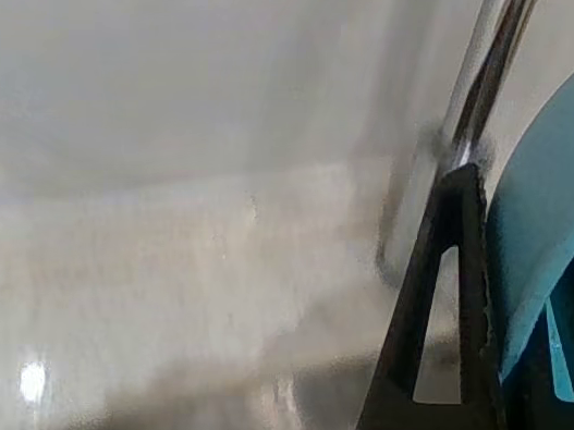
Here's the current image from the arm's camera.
the spot at pixel x=444, y=45 depth from viewpoint: 45.0 centimeters
camera range to the spot at pixel x=31, y=110: 40.0 centimeters
the spot at pixel x=261, y=160 distance to camera: 46.5 centimeters
